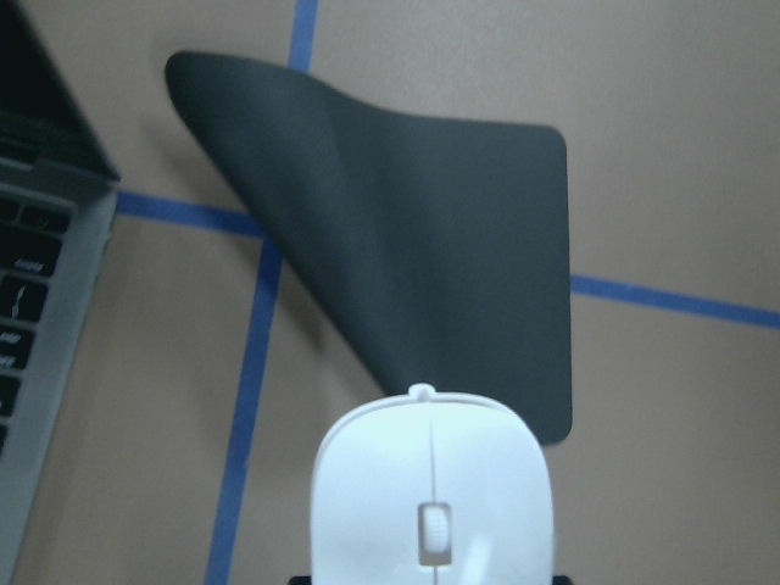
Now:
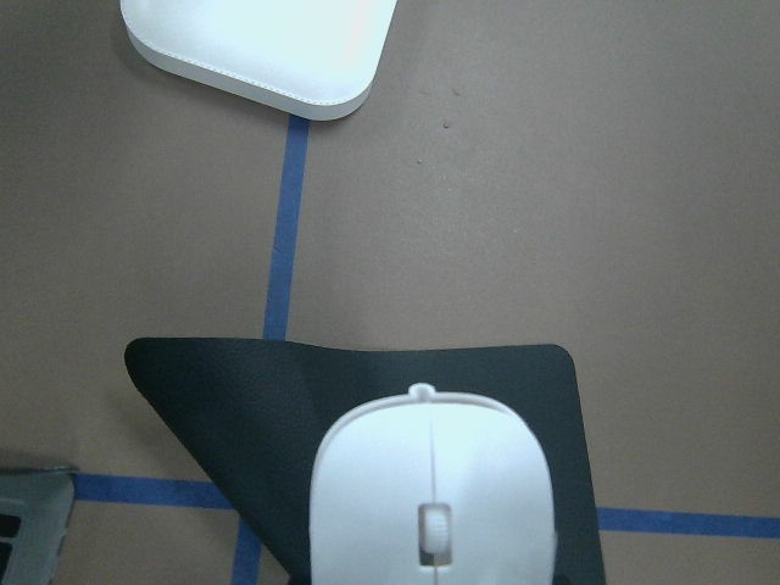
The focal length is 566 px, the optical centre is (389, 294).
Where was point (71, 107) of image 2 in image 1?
out of view
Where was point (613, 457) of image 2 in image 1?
[590, 233]
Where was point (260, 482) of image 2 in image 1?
[285, 205]
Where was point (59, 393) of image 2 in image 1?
[96, 115]
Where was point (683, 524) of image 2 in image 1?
[642, 296]
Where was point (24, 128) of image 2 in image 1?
out of view
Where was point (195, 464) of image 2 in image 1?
[223, 195]
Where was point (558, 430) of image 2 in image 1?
[546, 203]
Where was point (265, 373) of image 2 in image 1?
[292, 108]
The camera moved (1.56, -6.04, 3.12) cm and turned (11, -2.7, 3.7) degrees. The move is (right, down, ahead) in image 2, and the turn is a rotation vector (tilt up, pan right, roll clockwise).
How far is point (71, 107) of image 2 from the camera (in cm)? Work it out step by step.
In image 1: out of view, so can't triangulate
Depth ≈ 25.2 cm
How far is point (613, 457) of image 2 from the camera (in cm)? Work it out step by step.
In image 1: (590, 233)
Lens distortion: small
Corrected for the turn = (590, 233) rotated by (-11, 2.7, -3.7) degrees = (619, 328)
Shift in y = 328 - 457 = -129 px
Pixels from centre = 328 - 294 = 34 px
Depth = (focal length * move down - pixels from centre * move ahead) / shift = (566 * (-6.04) - 34 * 3.12) / (-129) = (-3418.64 - 106.08) / (-129) = -3524.72 / (-129) = 27.3 cm
